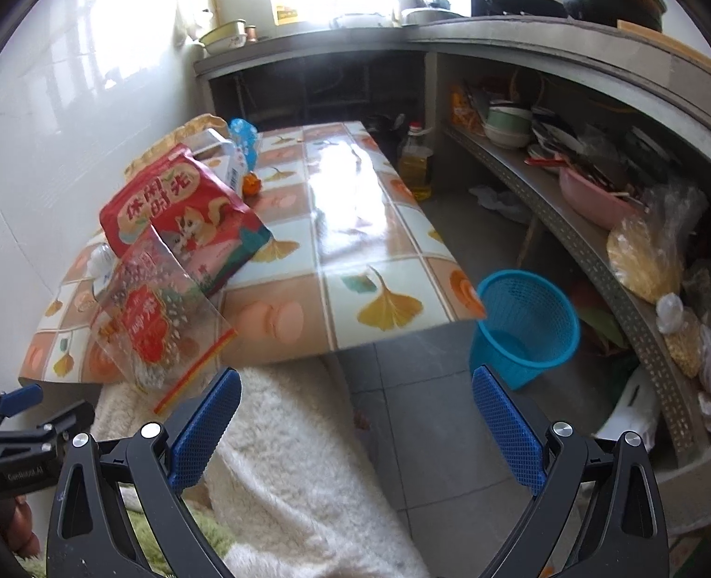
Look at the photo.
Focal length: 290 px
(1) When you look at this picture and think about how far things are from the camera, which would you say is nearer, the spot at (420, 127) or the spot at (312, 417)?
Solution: spot at (312, 417)
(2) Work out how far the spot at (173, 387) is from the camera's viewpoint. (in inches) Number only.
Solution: 7
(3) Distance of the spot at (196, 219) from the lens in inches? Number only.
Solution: 9
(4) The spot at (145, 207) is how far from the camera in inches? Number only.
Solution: 9
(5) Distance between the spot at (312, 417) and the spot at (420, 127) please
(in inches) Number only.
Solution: 41
